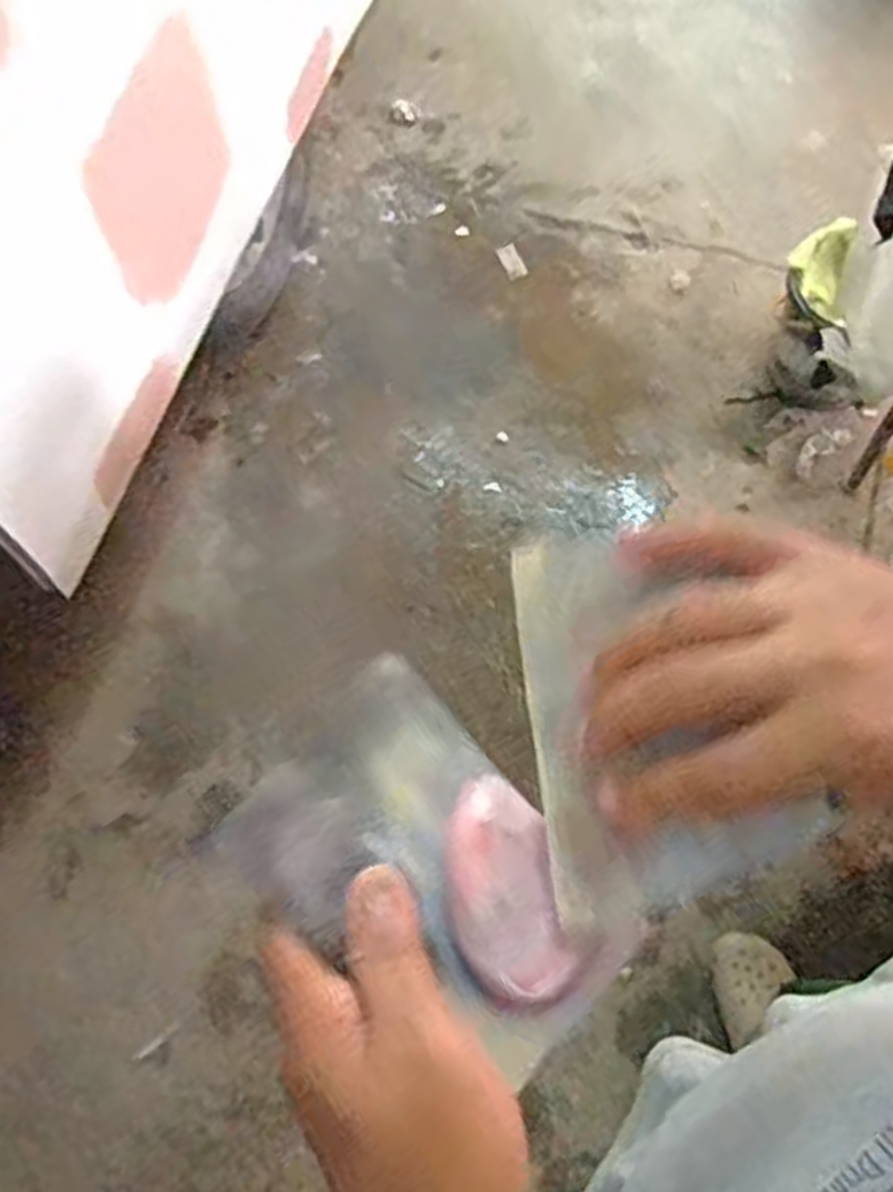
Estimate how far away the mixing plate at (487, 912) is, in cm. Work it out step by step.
Edge pixels: (306, 746), (582, 1021)
Real size: about 13.5 cm
Apparent size = sqrt((582 - 306)^2 + (1021 - 746)^2) = 390 px
Focal length: about 970 px
Distance from the camera = focal length * real size / apparent size = 970 * 13.5 / 390 = 33.6 cm
